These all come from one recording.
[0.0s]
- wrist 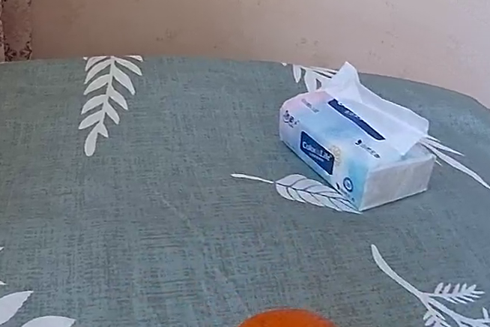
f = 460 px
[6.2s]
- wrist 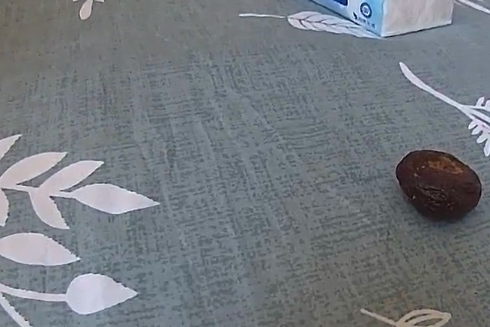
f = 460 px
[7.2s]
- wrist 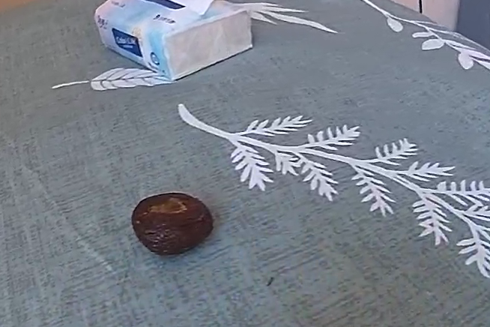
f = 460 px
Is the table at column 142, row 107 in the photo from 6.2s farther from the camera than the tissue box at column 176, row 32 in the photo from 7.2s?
no
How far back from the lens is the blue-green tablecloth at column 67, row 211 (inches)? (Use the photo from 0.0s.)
12.5
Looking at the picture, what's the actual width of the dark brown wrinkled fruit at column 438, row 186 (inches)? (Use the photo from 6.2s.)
1.5
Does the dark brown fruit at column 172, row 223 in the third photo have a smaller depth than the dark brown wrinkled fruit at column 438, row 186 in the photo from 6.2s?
no
